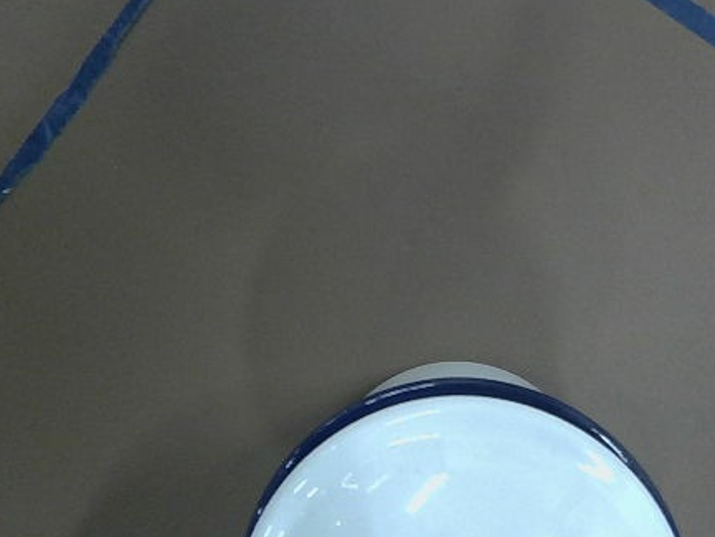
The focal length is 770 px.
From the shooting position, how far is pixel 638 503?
181mm

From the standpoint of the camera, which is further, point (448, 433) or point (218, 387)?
point (218, 387)

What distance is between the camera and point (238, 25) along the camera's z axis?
302 millimetres

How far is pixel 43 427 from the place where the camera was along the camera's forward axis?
11.95 inches

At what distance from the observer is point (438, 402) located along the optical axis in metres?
0.185

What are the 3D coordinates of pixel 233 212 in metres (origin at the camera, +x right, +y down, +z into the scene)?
(-0.048, -0.022, 0.300)

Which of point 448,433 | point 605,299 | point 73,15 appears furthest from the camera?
point 73,15

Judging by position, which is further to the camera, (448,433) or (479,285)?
(479,285)

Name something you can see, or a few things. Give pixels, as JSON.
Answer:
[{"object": "round white knobbed lid", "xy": [463, 511]}]

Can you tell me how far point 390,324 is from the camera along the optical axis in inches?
11.52

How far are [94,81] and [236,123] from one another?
5.9 cm

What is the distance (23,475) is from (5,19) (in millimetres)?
178

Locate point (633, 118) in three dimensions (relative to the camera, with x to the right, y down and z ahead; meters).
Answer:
(0.105, -0.058, 0.286)

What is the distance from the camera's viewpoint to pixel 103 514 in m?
0.300

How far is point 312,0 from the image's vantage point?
0.983ft

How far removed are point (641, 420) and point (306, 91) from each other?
0.179 m

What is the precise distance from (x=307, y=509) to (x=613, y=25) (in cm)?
21.3

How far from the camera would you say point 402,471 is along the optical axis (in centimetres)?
18.4
